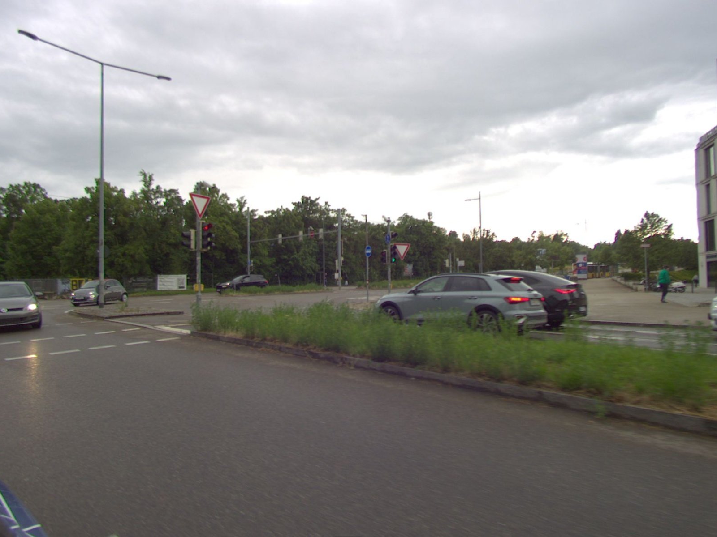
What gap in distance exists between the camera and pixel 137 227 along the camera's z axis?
46.6 meters

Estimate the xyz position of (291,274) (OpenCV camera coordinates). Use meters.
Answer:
(-9.56, 0.83, 63.28)

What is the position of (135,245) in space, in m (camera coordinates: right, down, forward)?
(-23.28, -2.37, 46.19)

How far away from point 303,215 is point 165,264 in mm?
25572

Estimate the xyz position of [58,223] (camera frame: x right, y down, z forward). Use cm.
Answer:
(-4242, -614, 6218)

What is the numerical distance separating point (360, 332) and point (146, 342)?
5.29 metres

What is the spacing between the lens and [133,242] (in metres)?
48.2

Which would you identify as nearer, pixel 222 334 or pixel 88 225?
pixel 222 334

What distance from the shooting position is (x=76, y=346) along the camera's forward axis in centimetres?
962

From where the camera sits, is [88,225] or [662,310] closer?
[662,310]

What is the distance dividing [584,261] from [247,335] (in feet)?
225

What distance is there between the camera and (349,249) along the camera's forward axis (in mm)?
73375

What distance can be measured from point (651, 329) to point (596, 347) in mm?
7397

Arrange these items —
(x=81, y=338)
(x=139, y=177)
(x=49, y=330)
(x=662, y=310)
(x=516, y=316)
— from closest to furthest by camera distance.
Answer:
(x=516, y=316)
(x=81, y=338)
(x=49, y=330)
(x=662, y=310)
(x=139, y=177)

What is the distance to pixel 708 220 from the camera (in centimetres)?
5063

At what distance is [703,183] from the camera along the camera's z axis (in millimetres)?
50987

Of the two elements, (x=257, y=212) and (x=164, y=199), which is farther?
(x=257, y=212)

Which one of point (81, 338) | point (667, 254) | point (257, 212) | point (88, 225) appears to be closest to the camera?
point (81, 338)

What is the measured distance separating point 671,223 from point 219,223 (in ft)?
152

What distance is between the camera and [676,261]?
1558 inches

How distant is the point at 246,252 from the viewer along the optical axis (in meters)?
61.9

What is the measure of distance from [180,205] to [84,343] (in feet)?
142

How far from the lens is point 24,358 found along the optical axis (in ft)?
27.1
